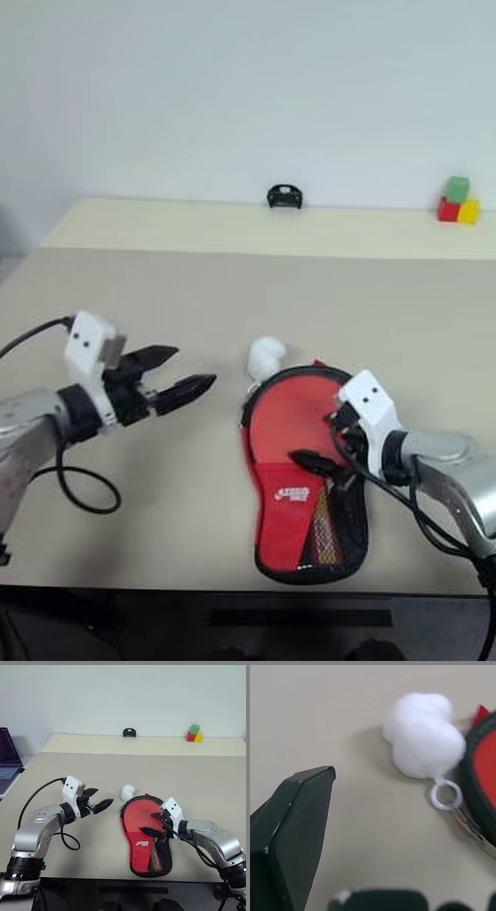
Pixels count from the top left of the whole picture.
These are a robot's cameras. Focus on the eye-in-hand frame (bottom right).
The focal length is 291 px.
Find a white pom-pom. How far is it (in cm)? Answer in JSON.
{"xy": [422, 735], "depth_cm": 19.2}
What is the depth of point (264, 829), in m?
0.062
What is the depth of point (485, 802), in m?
0.178
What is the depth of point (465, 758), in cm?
20.5
